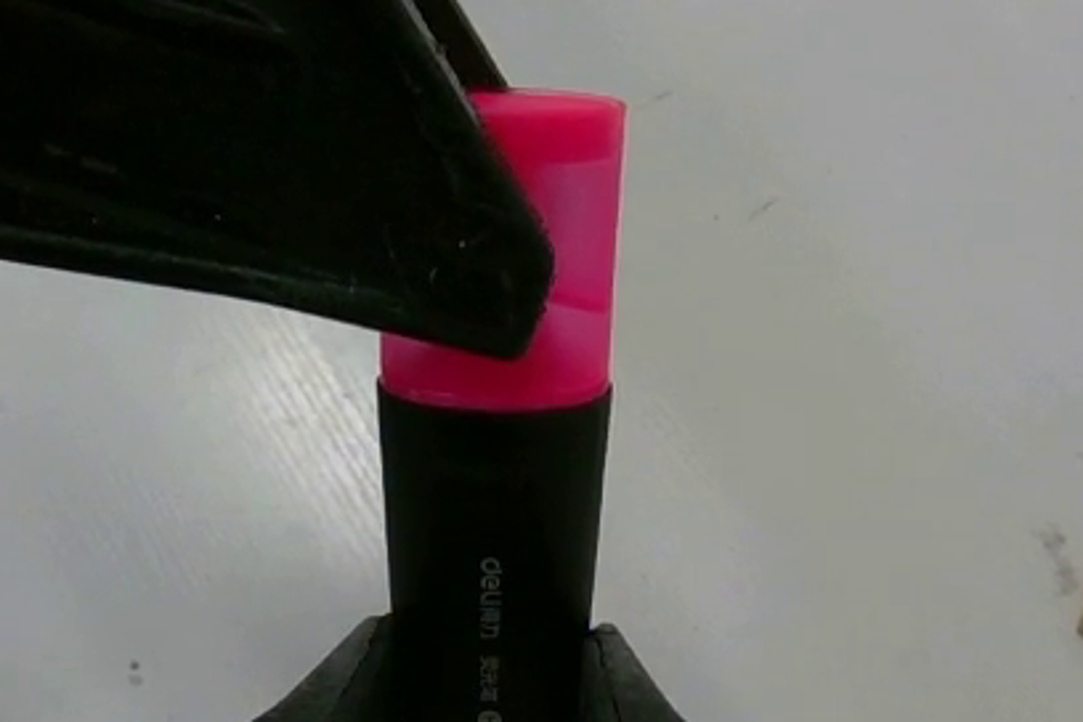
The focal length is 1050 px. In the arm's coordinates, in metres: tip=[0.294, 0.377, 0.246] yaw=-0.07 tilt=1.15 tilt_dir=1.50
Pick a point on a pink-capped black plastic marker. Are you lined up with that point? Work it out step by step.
Pink-capped black plastic marker: pixel (503, 545)
Going straight down, the gripper lands at: (489, 646)
Gap right in the picture ≈ 0.003 m
Gap up in the picture ≈ 0.008 m
Picture right, in the arm's axes = (cos(yaw), sin(yaw)) = (cos(-0.07), sin(-0.07)) = (0.998, -0.070)
Picture up, in the arm's axes = (-sin(yaw), cos(yaw)) = (0.070, 0.998)
Move = gap right × picture right + gap up × picture up = 0.003 × (0.998, -0.070) + 0.008 × (0.070, 0.998) = (0.004, 0.008) m
Goal = tip + move = (0.294, 0.377) + (0.004, 0.008) = (0.298, 0.385) m
Length of the move = √(0.004² + 0.008²) = 0.009 m
Lined up (within 0.02 m)? 0.009 < 0.02, so yes
